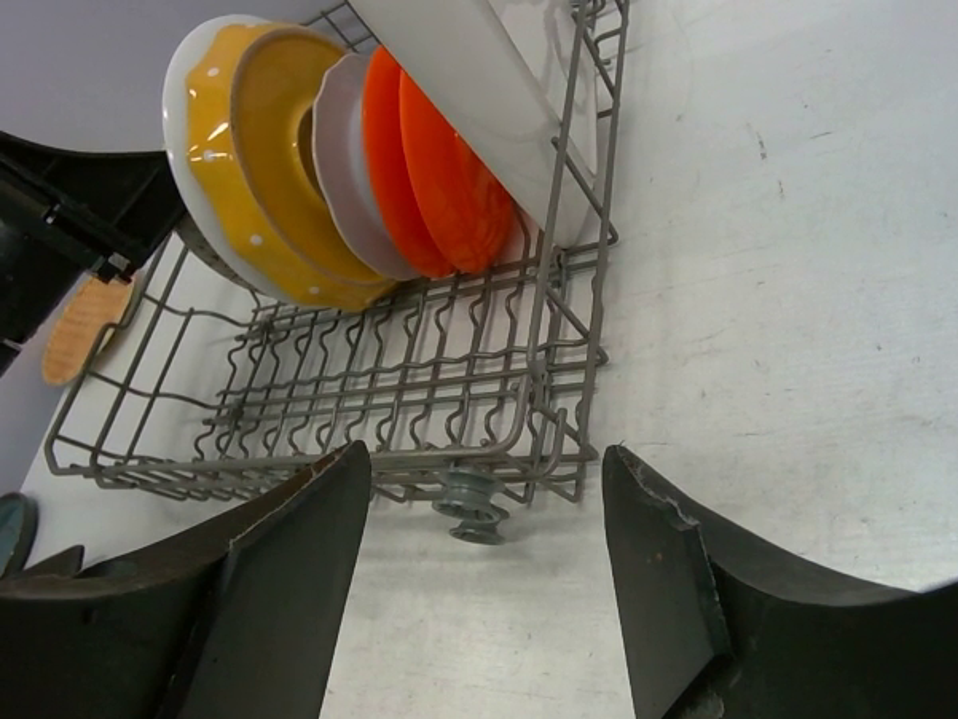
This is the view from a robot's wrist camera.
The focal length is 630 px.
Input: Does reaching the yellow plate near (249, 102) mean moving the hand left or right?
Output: left
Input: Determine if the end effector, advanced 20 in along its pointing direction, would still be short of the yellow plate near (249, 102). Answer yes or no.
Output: no
